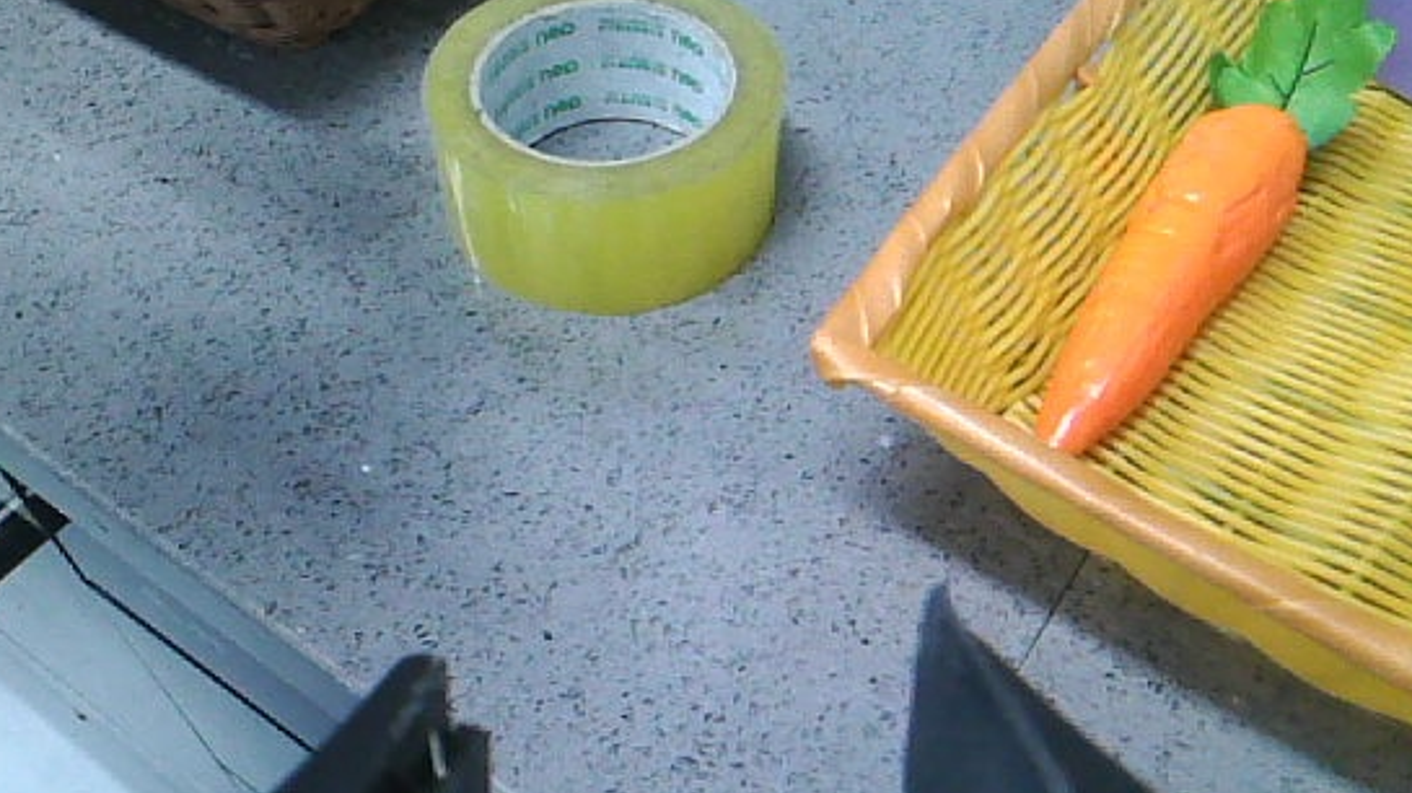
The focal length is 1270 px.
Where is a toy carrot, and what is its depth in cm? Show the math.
Pixel: (1216, 211)
Edge pixels: (1165, 169), (1275, 237)
Size in the image = √((1275 - 1165)² + (237 - 169)²) = 129 px
True size ≈ 3.6 cm
Distance from the camera = focal length · true size / size in the image = 1270 · 3.6 / 129 = 35.4 cm
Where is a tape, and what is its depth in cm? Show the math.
Pixel: (638, 231)
Edge pixels: (433, 142), (778, 142)
Size in the image = 778 - 433 = 345 px
True size ≈ 10.2 cm
Distance from the camera = focal length · true size / size in the image = 1270 · 10.2 / 345 = 37.5 cm
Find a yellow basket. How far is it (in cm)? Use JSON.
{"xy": [1301, 491], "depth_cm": 34.1}
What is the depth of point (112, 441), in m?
0.37
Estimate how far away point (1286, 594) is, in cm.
25.6
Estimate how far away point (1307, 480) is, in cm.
34.3
